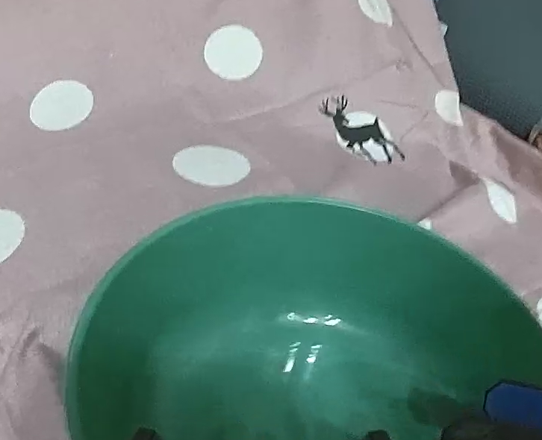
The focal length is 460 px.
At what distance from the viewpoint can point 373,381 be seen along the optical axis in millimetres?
240

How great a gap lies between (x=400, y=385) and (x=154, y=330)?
0.14 meters

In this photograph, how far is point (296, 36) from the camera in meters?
0.53

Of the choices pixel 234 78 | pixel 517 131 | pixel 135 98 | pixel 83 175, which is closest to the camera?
pixel 83 175

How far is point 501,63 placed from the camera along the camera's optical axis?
601mm

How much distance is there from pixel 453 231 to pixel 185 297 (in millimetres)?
266

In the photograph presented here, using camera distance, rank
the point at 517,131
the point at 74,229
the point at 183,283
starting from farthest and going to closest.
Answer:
the point at 517,131 → the point at 74,229 → the point at 183,283

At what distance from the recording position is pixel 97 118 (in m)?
0.44

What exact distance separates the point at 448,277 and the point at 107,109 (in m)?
0.38

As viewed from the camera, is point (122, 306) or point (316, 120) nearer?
point (122, 306)

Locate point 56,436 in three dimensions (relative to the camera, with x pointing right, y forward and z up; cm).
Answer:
(-9.2, 16.1, -8.7)

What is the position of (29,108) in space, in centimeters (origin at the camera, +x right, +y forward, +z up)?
(-24.9, 42.8, 13.0)

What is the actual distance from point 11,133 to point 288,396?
14.65 inches

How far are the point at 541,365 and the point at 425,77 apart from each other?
49.4 centimetres

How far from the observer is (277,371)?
0.24 meters

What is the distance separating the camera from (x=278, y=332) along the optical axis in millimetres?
253

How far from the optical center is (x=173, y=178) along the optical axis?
0.38 m

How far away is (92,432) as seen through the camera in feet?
0.43

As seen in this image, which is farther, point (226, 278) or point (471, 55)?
point (471, 55)

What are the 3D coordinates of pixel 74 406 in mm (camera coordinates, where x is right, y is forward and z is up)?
(-63, 126, -56)

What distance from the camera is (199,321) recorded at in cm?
23.4

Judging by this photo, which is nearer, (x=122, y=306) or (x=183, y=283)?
(x=122, y=306)

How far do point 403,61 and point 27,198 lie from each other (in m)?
0.46
